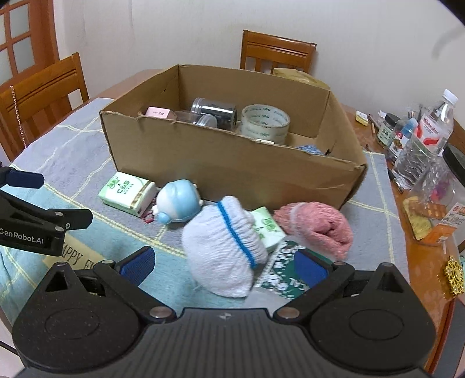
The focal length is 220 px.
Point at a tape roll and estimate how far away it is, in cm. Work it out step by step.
Location: (272, 130)
Endpoints: (241, 116), (288, 128)
Size in the image = √((288 - 241)² + (128 - 116)²) = 49 px
Real size ≈ 7.6 cm
Distance = focal length · real size / size in the image = 220 · 7.6 / 49 = 34.1 cm
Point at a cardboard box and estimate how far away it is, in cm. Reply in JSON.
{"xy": [162, 151], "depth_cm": 21.9}
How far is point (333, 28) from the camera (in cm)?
74.2
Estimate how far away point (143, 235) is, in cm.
23.0
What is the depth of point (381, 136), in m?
0.41
